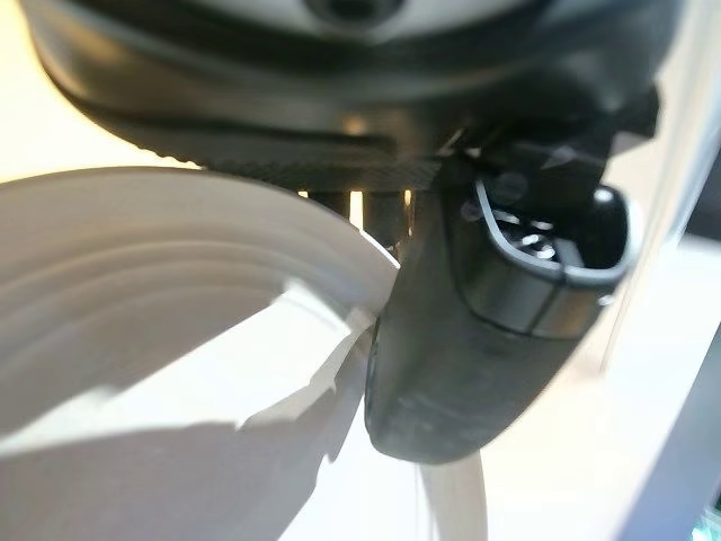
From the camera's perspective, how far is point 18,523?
79 mm

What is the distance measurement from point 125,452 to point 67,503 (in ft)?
0.05

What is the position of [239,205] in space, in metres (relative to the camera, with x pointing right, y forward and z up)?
(-0.035, 0.087, 0.020)

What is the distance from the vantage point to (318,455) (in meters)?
0.11

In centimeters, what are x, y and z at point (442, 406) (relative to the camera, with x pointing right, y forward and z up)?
(1.4, 7.2, -2.5)

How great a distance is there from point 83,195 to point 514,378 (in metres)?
0.10

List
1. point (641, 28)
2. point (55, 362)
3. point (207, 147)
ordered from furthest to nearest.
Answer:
point (55, 362)
point (207, 147)
point (641, 28)

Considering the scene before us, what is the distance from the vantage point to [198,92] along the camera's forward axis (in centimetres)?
5.0

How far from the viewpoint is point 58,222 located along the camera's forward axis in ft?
0.26

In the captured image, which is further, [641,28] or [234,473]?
[234,473]

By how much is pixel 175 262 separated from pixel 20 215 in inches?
1.31

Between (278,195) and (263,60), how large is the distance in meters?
0.04

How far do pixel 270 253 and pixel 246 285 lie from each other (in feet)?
0.05

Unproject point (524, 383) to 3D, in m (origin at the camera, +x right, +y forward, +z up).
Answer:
(0.028, 0.064, -0.019)

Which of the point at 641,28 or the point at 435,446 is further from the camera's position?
the point at 435,446

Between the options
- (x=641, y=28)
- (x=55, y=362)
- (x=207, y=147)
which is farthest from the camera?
(x=55, y=362)

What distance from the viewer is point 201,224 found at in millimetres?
92

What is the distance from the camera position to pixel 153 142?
0.06m

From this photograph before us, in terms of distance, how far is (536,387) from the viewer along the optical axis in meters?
0.07

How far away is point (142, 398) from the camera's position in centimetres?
9.8

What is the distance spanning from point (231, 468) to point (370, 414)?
51 millimetres

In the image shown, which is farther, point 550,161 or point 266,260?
point 266,260

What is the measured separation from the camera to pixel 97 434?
0.298ft
